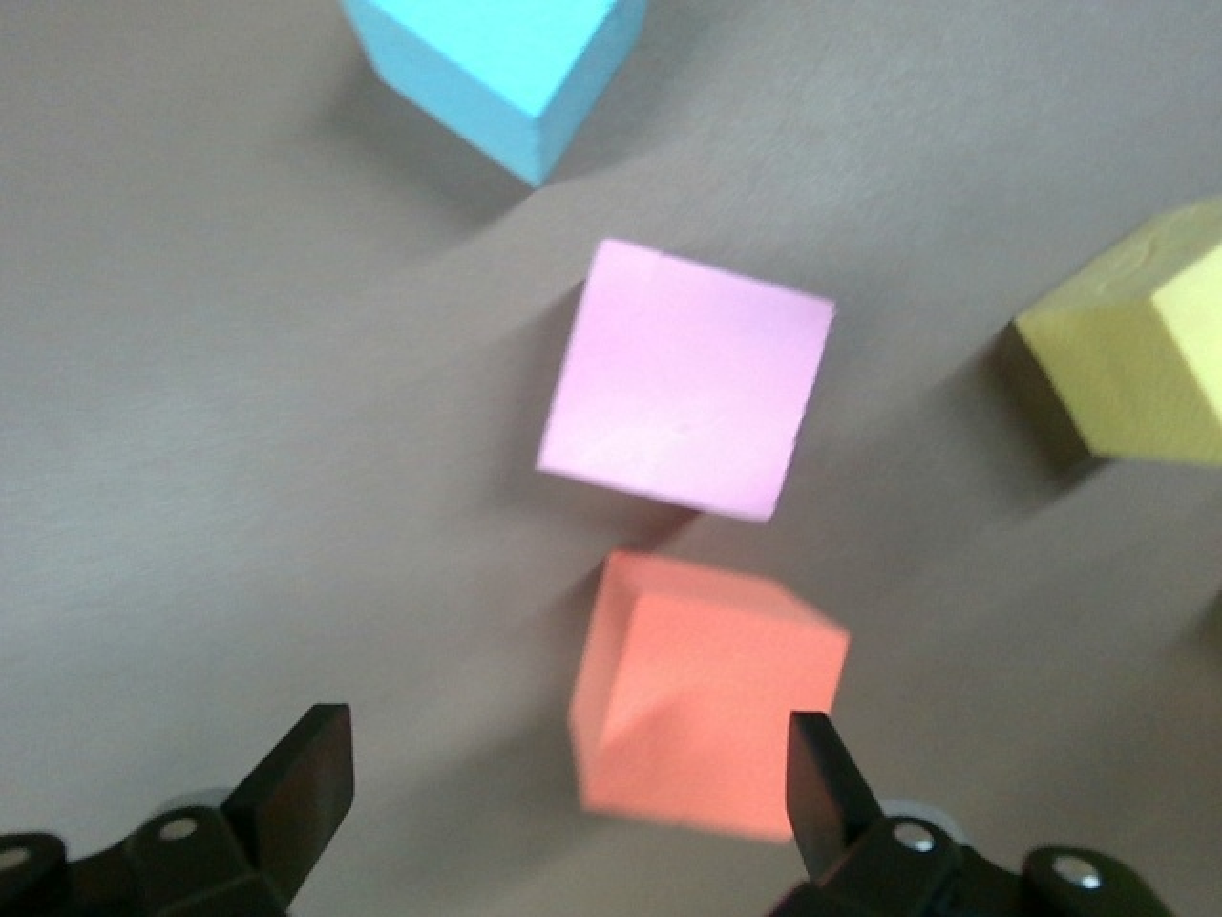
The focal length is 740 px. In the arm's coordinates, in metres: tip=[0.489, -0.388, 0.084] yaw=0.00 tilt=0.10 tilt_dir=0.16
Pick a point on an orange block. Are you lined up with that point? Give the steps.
Orange block: at (701, 658)
Going straight down, the gripper lands at: (561, 630)
Offset right in the picture ≈ 0.036 m
Offset up in the picture ≈ 0.009 m, ignoring height (the point only appears below the landing spot because of the viewpoint)
Picture right, in the arm's axes = (cos(yaw), sin(yaw)) = (cos(0.00), sin(0.00)) = (1.000, 0.000)
Picture up, in the arm's axes = (-sin(yaw), cos(yaw)) = (0.000, 1.000)
Move = offset right · picture right + offset up · picture up = 0.036 · (1.000, 0.000) + 0.009 · (0.000, 1.000) = (0.036, 0.009) m
Goal = tip + move = (0.489, -0.388) + (0.036, 0.009) = (0.525, -0.379) m
Length of the move = √(0.036² + 0.009²) = 0.037 m
Lined up (within 0.02 m)? 0.037 ≥ 0.02, so no
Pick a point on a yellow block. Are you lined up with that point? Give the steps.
Yellow block: at (1127, 339)
Going straight down, the gripper lands at: (561, 630)
Offset right in the picture ≈ 0.169 m
Offset up in the picture ≈ 0.092 m
Picture right, in the arm's axes = (cos(yaw), sin(yaw)) = (cos(0.00), sin(0.00)) = (1.000, 0.000)
Picture up, in the arm's axes = (-sin(yaw), cos(yaw)) = (0.000, 1.000)
Move = offset right · picture right + offset up · picture up = 0.169 · (1.000, 0.000) + 0.092 · (0.000, 1.000) = (0.169, 0.092) m
Goal = tip + move = (0.489, -0.388) + (0.169, 0.092) = (0.658, -0.296) m
Length of the move = √(0.169² + 0.092²) = 0.192 m
Lined up (within 0.02 m)? 0.192 ≥ 0.02, so no
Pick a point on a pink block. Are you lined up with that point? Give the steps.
Pink block: at (690, 371)
Going straight down, the gripper lands at: (561, 630)
Offset right in the picture ≈ 0.034 m
Offset up in the picture ≈ 0.084 m
Picture right, in the arm's axes = (cos(yaw), sin(yaw)) = (cos(0.00), sin(0.00)) = (1.000, 0.000)
Picture up, in the arm's axes = (-sin(yaw), cos(yaw)) = (0.000, 1.000)
Move = offset right · picture right + offset up · picture up = 0.034 · (1.000, 0.000) + 0.084 · (0.000, 1.000) = (0.034, 0.084) m
Goal = tip + move = (0.489, -0.388) + (0.034, 0.084) = (0.523, -0.304) m
Length of the move = √(0.034² + 0.084²) = 0.091 m
Lined up (within 0.02 m)? 0.091 ≥ 0.02, so no
